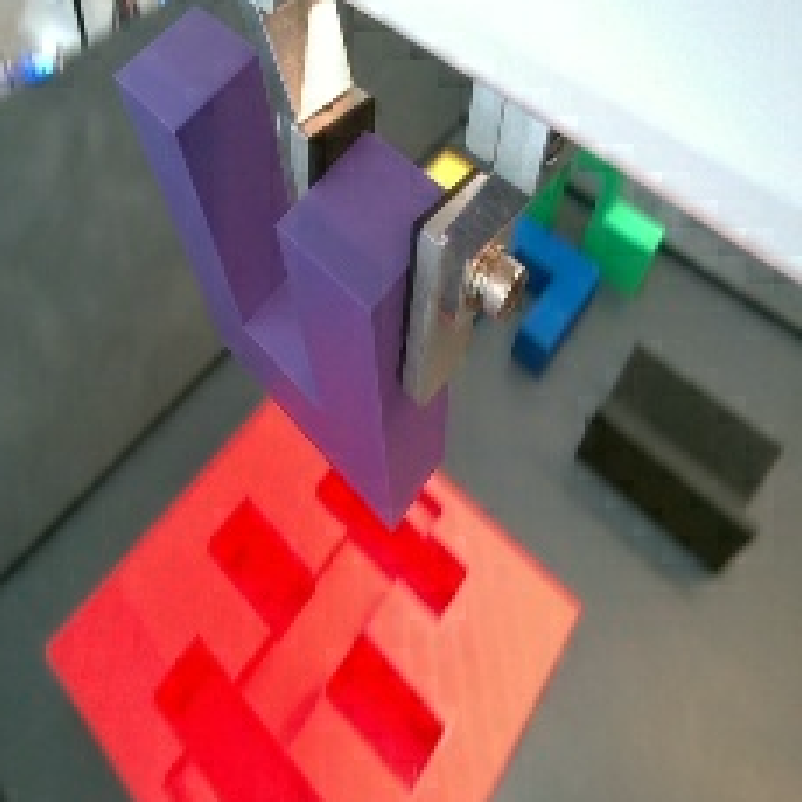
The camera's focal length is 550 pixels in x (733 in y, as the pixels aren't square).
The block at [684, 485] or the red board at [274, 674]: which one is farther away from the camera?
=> The block.
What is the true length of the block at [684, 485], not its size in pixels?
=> 13.1 cm.
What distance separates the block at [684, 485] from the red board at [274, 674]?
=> 29.8 cm.
